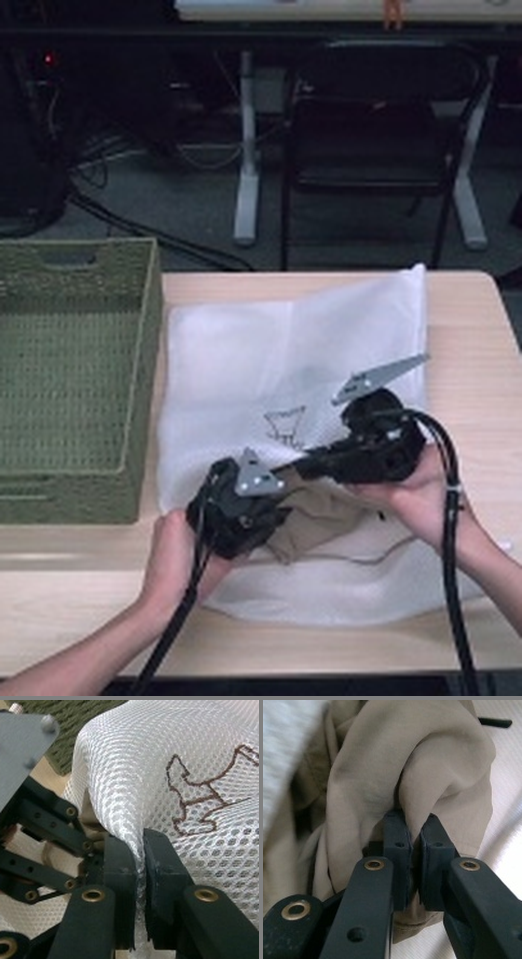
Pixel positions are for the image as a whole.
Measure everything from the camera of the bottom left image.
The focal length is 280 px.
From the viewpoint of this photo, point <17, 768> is ten centimetres away.
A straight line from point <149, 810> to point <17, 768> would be six centimetres long.
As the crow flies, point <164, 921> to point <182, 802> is nine centimetres.
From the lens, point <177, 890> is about eight centimetres away.
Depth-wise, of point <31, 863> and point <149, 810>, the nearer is point <149, 810>.
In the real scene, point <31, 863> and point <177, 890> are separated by ten centimetres, point to point.
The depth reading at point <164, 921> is eight centimetres.
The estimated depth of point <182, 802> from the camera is fifteen centimetres.
